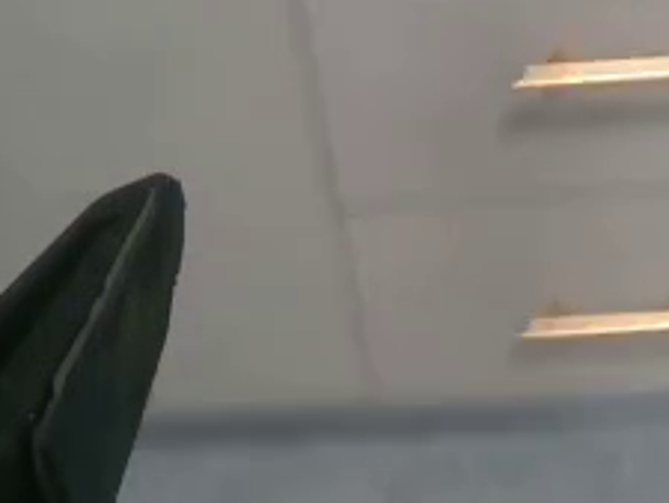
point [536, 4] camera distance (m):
0.566
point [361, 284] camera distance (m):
0.741
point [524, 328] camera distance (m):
0.768
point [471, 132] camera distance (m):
0.634
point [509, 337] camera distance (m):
0.778
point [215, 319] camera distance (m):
0.782
